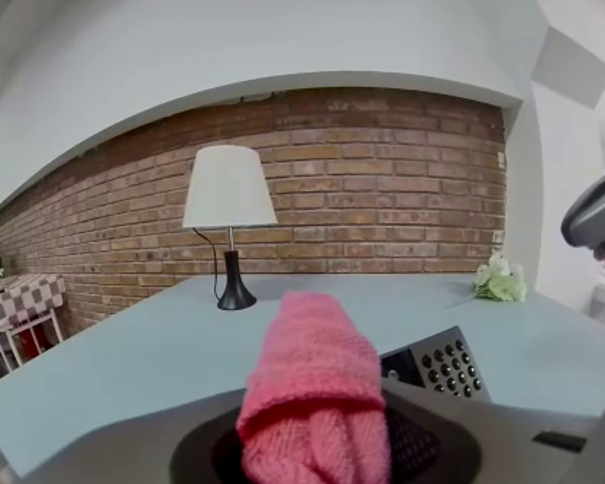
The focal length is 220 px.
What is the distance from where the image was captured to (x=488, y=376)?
0.204 m

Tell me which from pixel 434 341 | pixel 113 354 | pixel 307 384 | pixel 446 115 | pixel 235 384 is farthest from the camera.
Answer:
pixel 446 115

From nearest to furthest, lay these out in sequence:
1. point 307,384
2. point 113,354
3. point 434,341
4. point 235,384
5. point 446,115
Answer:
point 307,384, point 434,341, point 235,384, point 113,354, point 446,115

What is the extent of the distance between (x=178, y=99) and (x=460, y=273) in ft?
4.002

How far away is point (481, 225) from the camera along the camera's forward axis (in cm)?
70.2

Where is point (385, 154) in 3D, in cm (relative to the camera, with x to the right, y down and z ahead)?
(29.1, -31.7, 73.5)

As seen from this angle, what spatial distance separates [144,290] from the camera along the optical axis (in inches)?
35.88

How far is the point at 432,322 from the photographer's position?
38.0cm

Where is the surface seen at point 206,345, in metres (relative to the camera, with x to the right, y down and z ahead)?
(-0.172, 0.178, 0.338)

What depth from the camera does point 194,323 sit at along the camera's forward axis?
420 millimetres

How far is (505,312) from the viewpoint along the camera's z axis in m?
0.371

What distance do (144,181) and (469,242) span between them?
1.376m

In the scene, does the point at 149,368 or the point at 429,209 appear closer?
the point at 149,368

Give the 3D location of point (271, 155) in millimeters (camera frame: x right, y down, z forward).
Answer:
(-114, -318, 787)

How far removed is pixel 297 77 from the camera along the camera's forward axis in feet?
2.086

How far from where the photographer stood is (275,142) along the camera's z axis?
2.561 ft

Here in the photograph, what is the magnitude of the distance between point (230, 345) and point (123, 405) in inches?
7.48

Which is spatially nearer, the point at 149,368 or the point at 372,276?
the point at 149,368

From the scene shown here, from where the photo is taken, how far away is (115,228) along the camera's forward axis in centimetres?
90.2

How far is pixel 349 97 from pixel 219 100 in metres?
0.475

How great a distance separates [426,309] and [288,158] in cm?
65.6

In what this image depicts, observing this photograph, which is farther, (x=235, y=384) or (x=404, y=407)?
(x=235, y=384)

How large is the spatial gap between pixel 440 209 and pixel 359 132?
401mm
